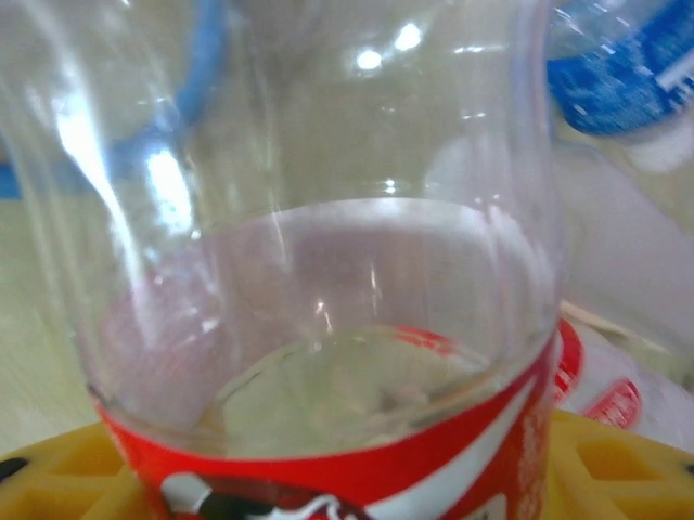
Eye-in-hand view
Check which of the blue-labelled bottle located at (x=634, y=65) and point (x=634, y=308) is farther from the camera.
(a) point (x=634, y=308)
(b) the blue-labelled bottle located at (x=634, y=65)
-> a
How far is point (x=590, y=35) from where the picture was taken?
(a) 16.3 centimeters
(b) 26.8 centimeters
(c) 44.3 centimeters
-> a
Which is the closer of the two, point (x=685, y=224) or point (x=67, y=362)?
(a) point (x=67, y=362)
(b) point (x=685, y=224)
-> a
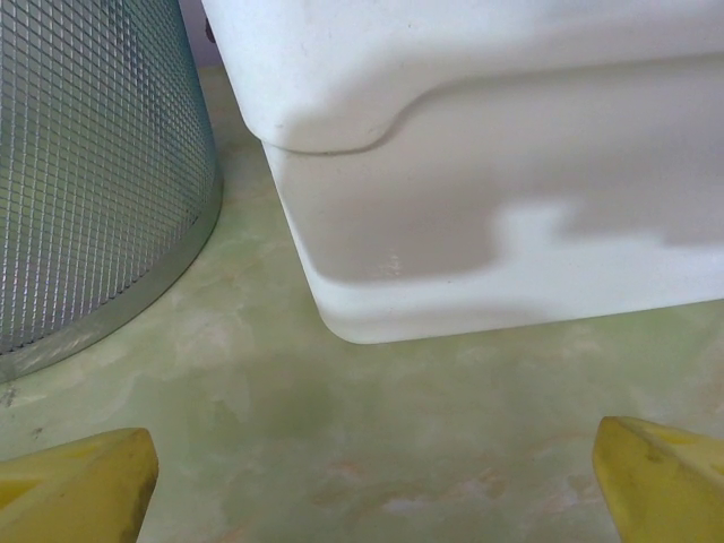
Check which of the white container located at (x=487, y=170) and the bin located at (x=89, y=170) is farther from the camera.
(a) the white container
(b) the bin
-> b
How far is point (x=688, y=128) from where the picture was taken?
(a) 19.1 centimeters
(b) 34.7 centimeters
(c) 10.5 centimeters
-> c
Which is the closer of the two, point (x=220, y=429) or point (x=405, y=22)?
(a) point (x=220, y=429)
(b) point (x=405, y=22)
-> b
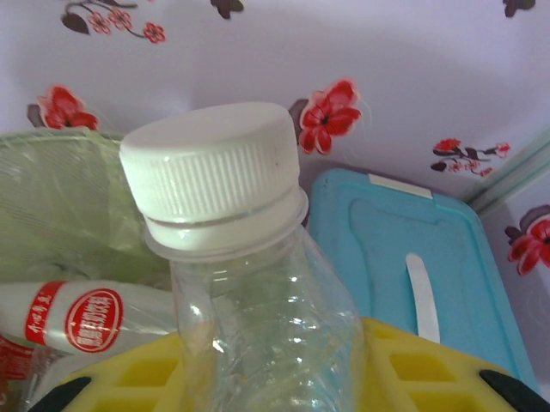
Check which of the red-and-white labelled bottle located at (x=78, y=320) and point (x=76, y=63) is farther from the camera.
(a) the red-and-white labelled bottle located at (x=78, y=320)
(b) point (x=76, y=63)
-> b
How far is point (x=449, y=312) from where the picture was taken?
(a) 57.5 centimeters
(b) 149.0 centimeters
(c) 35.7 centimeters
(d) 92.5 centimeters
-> c
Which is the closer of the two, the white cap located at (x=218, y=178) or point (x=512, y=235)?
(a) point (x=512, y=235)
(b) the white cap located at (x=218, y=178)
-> b
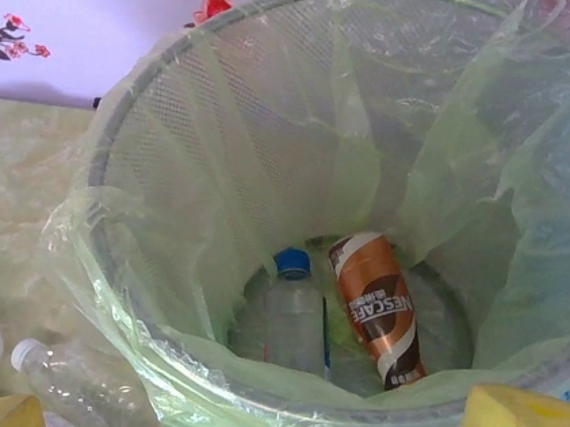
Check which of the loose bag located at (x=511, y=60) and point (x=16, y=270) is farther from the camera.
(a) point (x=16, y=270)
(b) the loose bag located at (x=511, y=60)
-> a
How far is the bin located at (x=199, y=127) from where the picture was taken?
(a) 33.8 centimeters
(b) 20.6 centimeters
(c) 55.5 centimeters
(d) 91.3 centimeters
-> a
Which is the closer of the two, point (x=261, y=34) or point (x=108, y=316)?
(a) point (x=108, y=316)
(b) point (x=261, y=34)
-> a
